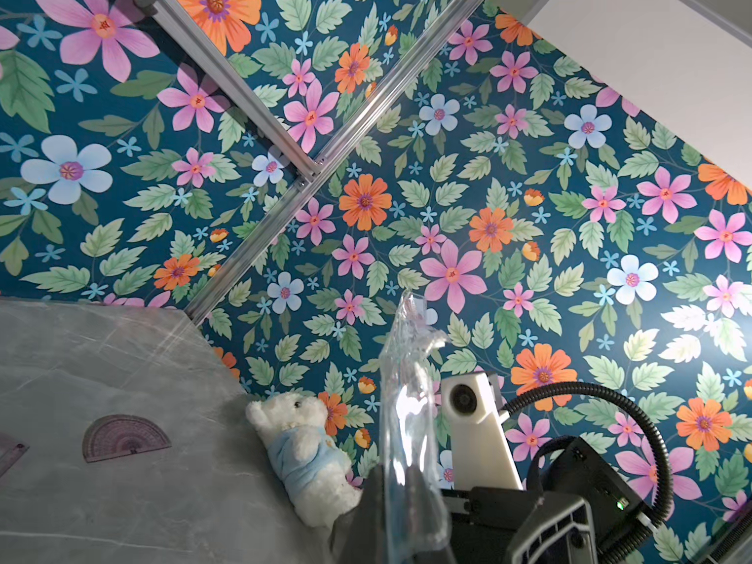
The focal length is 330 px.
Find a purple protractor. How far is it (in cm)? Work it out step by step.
Pixel: (125, 436)
Opposite edges: (120, 414), (128, 455)
Apparent size = √((128 − 120)² + (455 − 414)²) = 42 px
Real size ≈ 5.3 cm
Depth = focal length × real size ÷ apparent size = 330 × 5.3 ÷ 42 = 41.6 cm
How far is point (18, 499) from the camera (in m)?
0.297
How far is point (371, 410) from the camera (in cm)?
69.1
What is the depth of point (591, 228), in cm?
65.0
